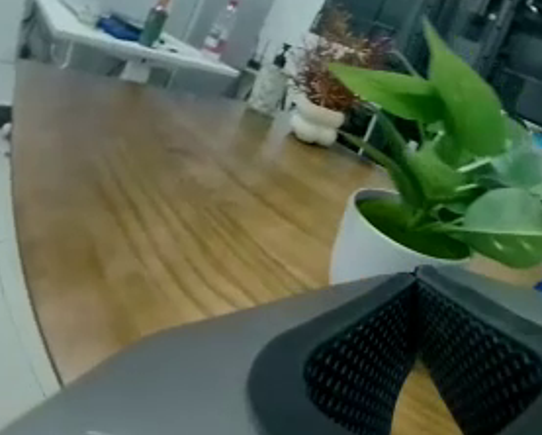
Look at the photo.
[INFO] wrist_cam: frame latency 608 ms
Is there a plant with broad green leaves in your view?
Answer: Yes, a plant with broad green leaves is on the right.
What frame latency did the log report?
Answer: 608 ms
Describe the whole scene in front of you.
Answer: A wooden tabletop stretches away from my gripper, with a green leafy plant in a white pot standing close by on the right. Further back are a reddish-brown plant in a white pot and a pump bottle. Behind them, a white table holds a few bottles and other items.
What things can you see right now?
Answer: I can see a wooden table, a green leafy plant in a white pot, a reddish-brown plant in another white pot, a pump bottle, a white table with bottles on it, and my gripper.
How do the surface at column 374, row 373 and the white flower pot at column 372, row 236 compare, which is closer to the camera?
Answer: The surface at column 374, row 373 is the nearer one.
